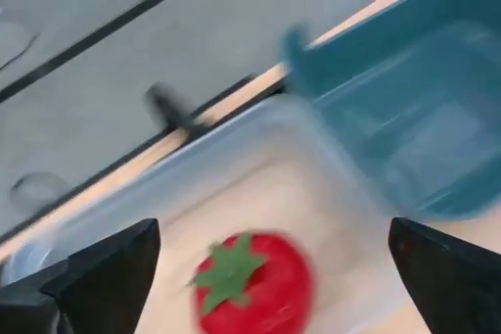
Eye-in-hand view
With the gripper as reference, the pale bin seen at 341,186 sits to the right.
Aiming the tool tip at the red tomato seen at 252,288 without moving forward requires 0.3 inches to the left and 2.0 inches down.
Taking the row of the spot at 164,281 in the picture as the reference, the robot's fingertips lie above it.
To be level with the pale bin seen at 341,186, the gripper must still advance 4.6 inches.
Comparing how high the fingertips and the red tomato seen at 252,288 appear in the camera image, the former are higher.
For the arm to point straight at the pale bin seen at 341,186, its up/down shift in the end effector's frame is 1.1 inches down.
